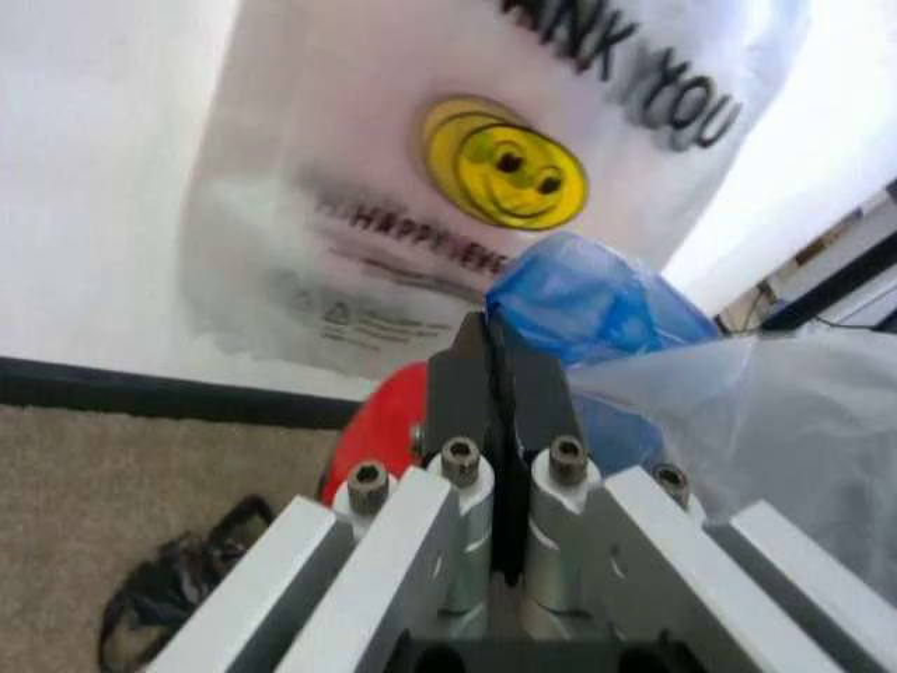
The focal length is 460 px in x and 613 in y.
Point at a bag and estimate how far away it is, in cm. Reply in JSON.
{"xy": [397, 143], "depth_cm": 28.1}
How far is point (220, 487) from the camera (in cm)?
47.3
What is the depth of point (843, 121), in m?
0.424
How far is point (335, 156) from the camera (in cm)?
27.5
